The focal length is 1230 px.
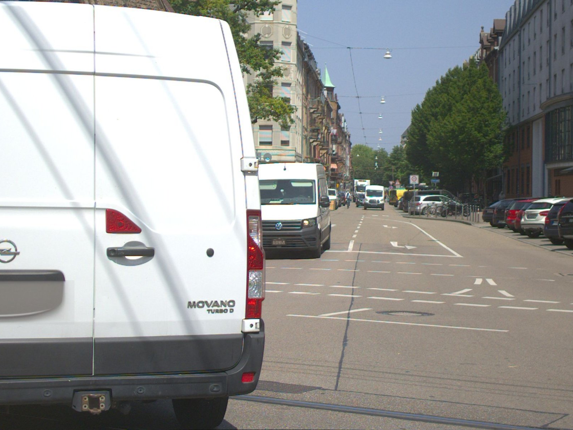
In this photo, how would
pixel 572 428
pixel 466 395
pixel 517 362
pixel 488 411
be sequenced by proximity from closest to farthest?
pixel 572 428 < pixel 488 411 < pixel 466 395 < pixel 517 362

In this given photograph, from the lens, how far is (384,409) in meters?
8.68

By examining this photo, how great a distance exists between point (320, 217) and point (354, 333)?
18392 mm

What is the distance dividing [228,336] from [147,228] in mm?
749

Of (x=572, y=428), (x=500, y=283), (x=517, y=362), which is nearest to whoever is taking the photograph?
(x=572, y=428)

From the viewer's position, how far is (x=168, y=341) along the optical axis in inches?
256

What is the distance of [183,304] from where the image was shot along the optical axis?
6.57 m

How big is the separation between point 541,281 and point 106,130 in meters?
18.7

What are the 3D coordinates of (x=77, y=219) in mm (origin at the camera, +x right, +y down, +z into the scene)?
(-1082, 23, 6338)

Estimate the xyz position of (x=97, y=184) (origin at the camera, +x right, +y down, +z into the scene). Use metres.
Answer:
(-0.99, -0.16, 6.39)

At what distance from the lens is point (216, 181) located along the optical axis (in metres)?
6.64

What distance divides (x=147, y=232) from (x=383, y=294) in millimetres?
13328

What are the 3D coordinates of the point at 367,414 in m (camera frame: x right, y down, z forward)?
(0.56, 1.37, 8.52)

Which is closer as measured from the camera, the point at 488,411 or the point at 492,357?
the point at 488,411

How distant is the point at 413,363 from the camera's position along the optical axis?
11090 millimetres

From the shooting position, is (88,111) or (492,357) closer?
(88,111)

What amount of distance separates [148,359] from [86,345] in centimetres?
34

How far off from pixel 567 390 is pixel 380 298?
9139 mm

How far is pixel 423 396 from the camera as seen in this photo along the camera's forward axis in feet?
30.6

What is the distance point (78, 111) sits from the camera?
6379mm

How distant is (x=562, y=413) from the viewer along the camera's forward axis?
28.6 ft

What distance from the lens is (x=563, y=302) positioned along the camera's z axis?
19.5m

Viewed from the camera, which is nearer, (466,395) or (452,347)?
(466,395)
